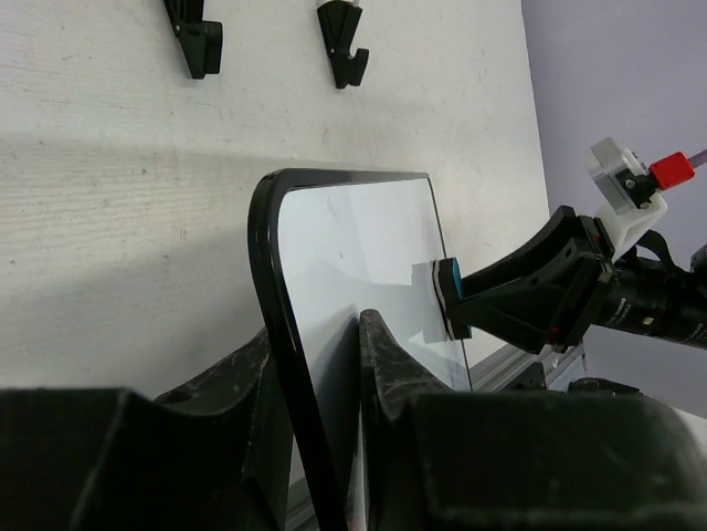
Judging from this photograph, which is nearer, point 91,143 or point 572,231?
point 91,143

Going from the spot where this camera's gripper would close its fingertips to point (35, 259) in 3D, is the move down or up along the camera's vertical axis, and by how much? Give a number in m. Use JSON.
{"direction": "up", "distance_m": 0.022}

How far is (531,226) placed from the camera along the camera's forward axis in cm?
68.8

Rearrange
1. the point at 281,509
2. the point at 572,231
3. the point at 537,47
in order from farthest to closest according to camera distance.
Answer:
the point at 537,47 → the point at 572,231 → the point at 281,509

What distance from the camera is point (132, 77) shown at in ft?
0.880

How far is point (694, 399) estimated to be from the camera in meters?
0.691

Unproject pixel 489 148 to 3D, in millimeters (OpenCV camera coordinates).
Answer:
(201, -168, 601)

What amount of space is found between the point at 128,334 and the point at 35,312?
0.050m

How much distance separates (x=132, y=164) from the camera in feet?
0.874

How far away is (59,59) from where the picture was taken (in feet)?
0.791

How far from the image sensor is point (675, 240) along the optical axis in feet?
2.177

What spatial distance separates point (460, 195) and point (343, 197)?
1.345 feet

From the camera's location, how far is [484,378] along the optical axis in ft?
1.819

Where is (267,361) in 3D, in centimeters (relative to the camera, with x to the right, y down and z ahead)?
(-1.7, 2.0, 9.7)

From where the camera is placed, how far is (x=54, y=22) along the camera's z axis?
0.788ft

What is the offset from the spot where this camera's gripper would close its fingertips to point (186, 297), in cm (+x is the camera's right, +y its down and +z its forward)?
(-10.0, 0.1, 13.7)

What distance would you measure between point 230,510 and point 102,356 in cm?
21.7

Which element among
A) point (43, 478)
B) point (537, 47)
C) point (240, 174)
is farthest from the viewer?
point (537, 47)

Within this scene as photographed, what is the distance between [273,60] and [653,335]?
0.369m

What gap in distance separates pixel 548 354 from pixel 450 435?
74.9 cm

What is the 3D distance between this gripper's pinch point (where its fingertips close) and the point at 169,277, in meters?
0.170

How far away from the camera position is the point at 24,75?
9.04 inches

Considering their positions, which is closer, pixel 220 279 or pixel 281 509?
pixel 281 509

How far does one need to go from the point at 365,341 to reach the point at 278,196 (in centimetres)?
4.3

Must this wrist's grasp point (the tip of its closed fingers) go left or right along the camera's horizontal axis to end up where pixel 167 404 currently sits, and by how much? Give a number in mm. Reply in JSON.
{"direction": "left", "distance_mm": 24}

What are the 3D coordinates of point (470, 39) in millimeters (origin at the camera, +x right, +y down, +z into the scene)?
(167, -309, 577)

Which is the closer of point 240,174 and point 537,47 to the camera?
point 240,174
